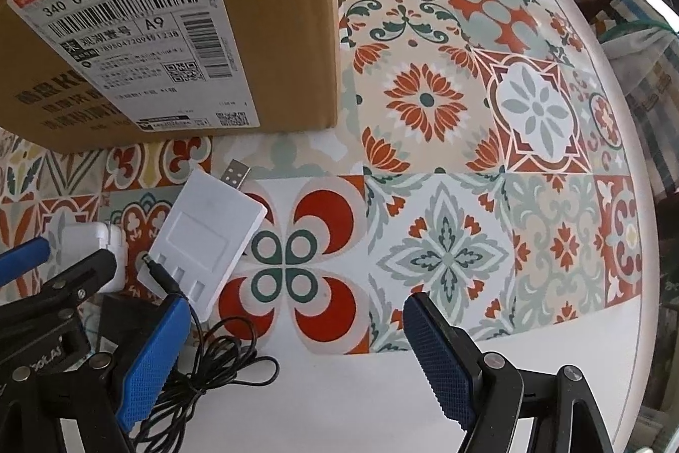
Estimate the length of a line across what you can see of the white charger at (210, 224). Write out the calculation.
Actual size ≈ 7.4 cm
Edge pixels: (178, 284), (244, 165)
Size in the image = √((244 - 178)² + (284 - 165)²) = 136 px
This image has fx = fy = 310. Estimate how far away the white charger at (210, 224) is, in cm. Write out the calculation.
Depth = focal length · actual size / size in the image = 310 · 7.4 / 136 = 16.9 cm
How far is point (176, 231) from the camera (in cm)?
16.2
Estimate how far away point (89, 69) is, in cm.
10.1
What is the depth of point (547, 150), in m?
0.157
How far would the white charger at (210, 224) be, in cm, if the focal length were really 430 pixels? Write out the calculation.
Depth = focal length · actual size / size in the image = 430 · 7.4 / 136 = 23.4 cm
